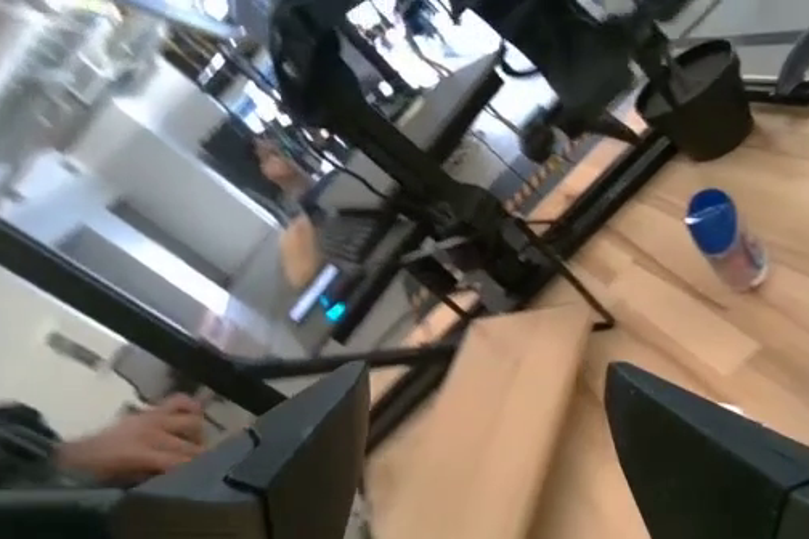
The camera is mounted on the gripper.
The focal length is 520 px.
measured fingertip distance to the blue cap	411 millimeters
